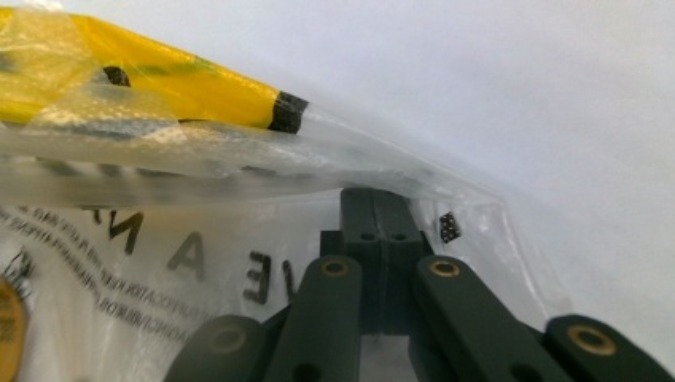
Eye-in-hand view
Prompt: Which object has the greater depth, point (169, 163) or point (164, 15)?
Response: point (164, 15)

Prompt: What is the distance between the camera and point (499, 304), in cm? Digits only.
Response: 6.0

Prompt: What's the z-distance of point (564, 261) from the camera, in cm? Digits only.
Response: 10.7

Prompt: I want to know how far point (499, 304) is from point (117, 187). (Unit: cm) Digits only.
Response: 11.2

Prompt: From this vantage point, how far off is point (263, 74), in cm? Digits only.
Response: 15.0

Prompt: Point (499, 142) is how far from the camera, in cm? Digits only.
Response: 12.5

